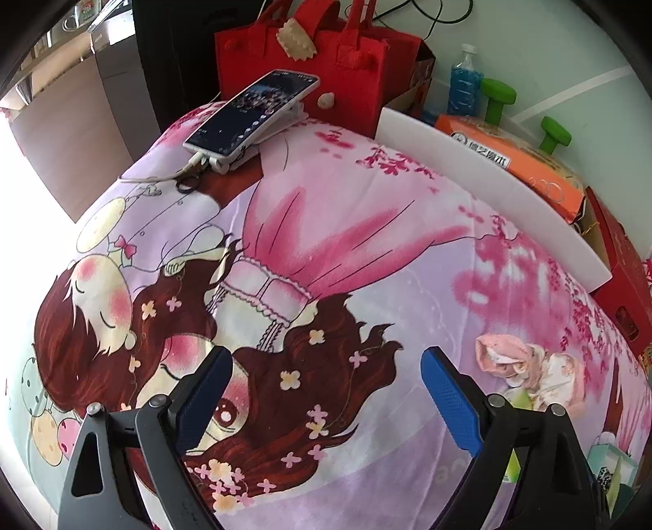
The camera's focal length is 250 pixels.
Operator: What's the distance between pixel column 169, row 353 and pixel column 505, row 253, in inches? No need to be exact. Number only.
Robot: 12
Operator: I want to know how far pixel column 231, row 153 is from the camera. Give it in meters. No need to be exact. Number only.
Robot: 0.20
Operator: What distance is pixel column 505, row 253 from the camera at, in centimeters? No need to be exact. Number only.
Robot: 20
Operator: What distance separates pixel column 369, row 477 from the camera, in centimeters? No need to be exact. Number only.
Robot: 12
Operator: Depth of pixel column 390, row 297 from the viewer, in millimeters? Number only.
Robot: 170
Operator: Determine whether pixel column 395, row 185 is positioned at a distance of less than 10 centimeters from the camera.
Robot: no
